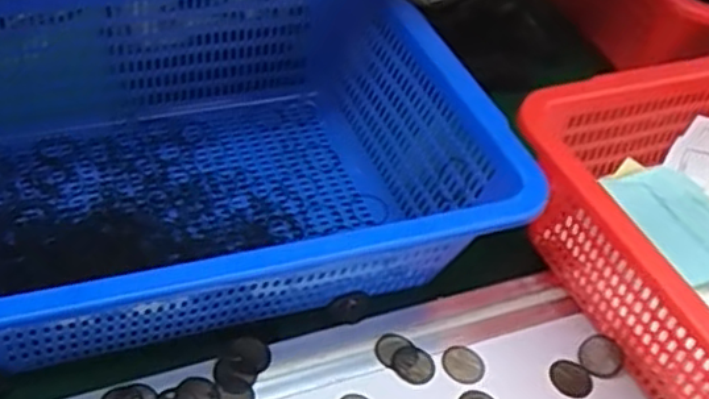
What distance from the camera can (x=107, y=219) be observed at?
0.549m

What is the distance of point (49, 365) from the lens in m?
0.447

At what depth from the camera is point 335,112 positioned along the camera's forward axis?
26.41 inches

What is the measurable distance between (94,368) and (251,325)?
4.18 inches

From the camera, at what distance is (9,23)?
1.772 feet

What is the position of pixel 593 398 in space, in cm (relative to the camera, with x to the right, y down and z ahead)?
(15.3, 13.1, 52.9)

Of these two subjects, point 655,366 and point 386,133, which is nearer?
point 655,366

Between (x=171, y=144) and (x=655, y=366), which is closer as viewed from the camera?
(x=655, y=366)

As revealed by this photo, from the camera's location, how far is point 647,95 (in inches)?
23.10

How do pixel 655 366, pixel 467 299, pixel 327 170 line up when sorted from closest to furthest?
pixel 655 366 → pixel 467 299 → pixel 327 170

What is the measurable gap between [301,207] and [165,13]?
0.624 feet

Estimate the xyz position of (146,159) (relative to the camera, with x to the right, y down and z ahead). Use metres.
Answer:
(-0.168, -0.032, 0.601)

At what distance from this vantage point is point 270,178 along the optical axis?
0.614m

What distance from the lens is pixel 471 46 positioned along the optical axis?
2.245ft

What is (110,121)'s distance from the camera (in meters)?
0.611

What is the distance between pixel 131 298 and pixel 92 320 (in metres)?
0.064

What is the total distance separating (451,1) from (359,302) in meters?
0.342

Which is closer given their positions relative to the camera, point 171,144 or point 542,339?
point 542,339

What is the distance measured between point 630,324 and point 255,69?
1.146ft

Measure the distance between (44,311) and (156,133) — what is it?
0.948ft

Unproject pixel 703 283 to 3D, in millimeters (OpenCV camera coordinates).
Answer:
(227, 57, 554)

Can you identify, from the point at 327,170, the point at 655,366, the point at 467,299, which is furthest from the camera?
the point at 327,170

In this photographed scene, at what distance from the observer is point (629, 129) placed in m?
0.601
